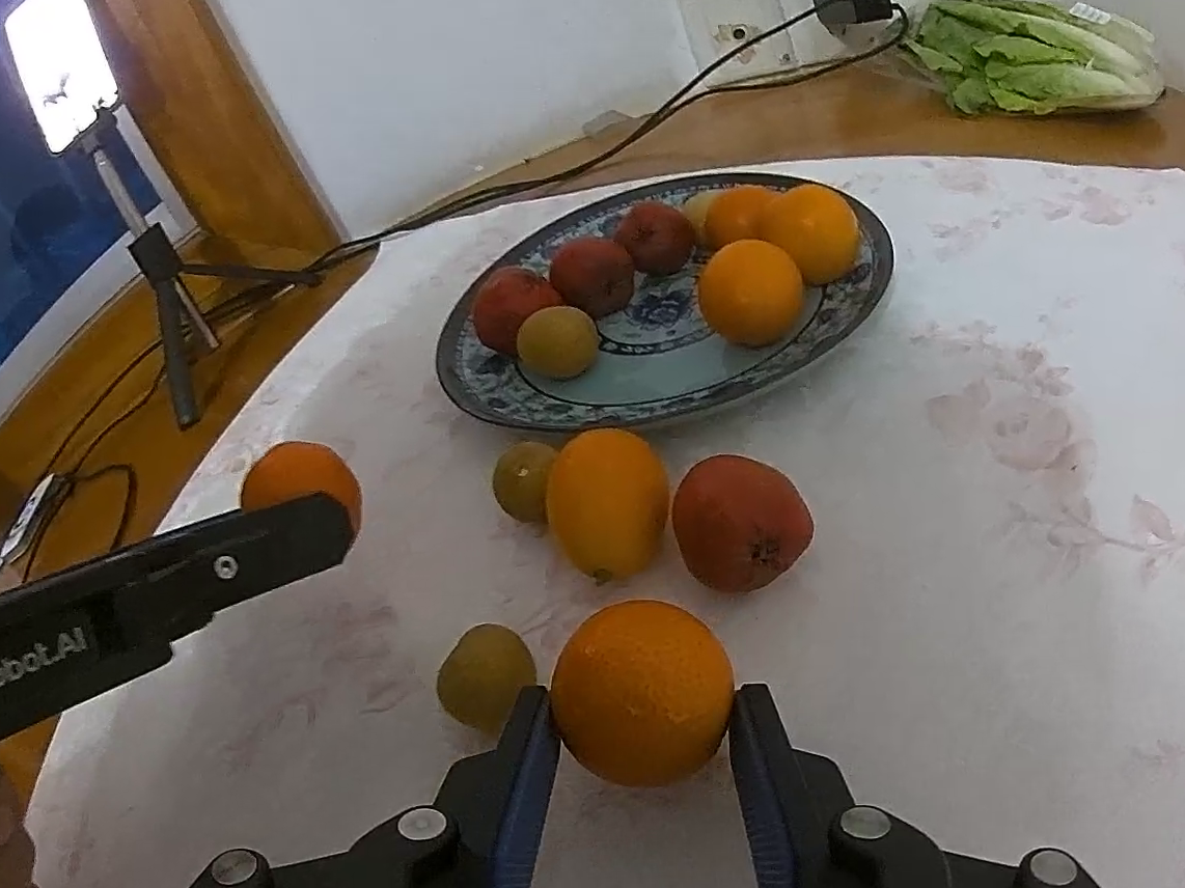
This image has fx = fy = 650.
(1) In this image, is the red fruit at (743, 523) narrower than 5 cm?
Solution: yep
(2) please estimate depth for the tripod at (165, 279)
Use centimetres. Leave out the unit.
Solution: 34.1
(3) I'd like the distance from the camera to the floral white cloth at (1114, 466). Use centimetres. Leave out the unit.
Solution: 14.1
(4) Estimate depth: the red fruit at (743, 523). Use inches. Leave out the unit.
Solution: 5.4
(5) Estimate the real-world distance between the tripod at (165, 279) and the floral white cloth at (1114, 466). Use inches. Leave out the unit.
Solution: 21.5
